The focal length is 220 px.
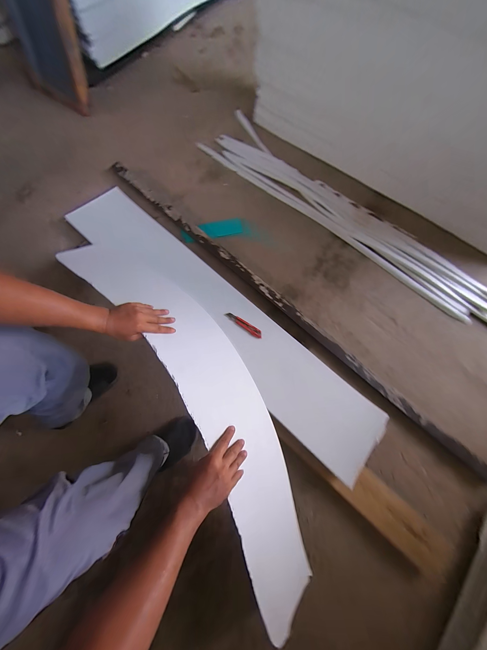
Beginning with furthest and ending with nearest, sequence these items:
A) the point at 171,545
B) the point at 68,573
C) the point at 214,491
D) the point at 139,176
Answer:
1. the point at 139,176
2. the point at 214,491
3. the point at 171,545
4. the point at 68,573

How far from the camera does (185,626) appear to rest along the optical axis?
683mm

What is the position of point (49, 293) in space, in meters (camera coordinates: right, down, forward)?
(-0.375, -0.061, 0.419)

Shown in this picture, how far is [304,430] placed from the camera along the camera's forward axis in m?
0.902

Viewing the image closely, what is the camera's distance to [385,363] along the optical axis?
86.5 centimetres

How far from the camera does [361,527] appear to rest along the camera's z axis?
0.698m

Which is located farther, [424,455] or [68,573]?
[424,455]

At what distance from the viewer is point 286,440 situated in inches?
30.74

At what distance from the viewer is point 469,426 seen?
31.04 inches

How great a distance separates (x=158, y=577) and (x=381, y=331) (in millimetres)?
962

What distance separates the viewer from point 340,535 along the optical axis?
0.709 metres

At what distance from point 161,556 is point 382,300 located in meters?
1.050

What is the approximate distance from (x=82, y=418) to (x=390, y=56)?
1.852 metres

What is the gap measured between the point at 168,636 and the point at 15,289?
1.075 meters

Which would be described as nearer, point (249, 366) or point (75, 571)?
point (75, 571)

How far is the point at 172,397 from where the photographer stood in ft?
2.904

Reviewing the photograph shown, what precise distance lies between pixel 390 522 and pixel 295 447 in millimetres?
362

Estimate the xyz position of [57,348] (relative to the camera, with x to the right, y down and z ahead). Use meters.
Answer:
(-0.423, 0.052, 0.491)

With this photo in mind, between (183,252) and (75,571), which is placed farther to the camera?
(183,252)

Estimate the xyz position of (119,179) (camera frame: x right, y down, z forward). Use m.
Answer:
(-0.583, -0.681, 1.016)

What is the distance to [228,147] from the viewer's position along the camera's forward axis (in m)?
1.131

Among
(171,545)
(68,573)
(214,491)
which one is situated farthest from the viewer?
(214,491)

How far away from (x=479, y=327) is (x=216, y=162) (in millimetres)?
1434
